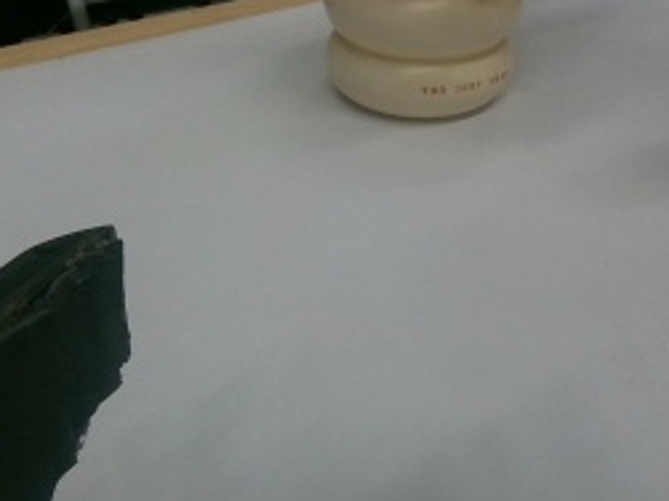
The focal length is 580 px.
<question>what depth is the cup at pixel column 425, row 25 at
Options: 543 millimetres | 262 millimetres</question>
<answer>262 millimetres</answer>
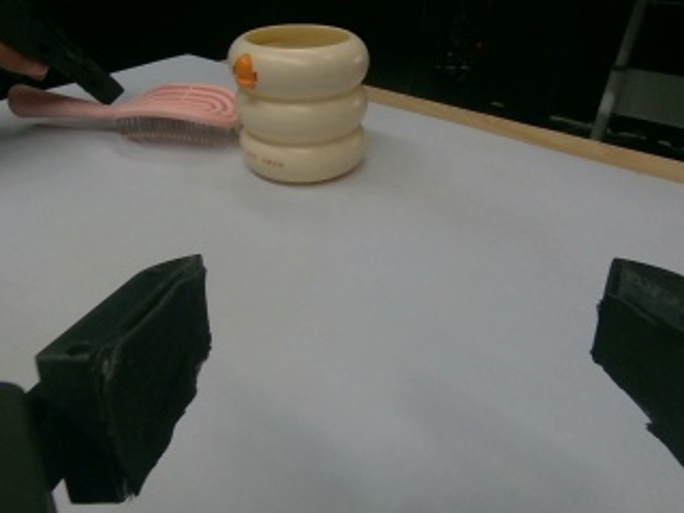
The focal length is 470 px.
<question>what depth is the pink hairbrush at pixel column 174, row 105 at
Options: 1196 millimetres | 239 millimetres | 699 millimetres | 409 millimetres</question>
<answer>409 millimetres</answer>
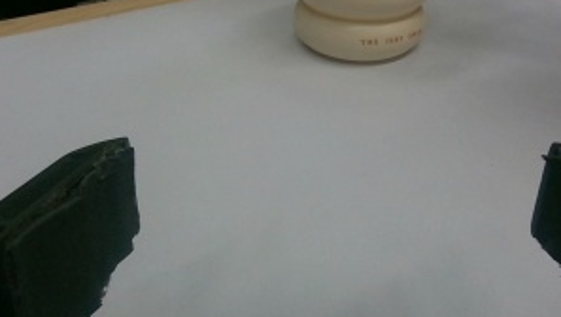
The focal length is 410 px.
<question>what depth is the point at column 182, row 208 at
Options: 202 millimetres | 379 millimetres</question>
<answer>202 millimetres</answer>
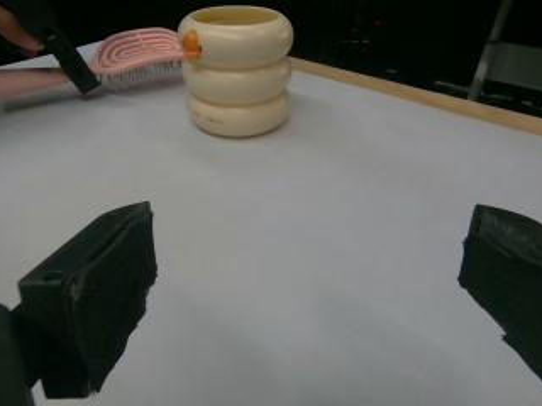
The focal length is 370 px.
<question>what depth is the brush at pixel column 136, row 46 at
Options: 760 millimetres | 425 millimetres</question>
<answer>425 millimetres</answer>
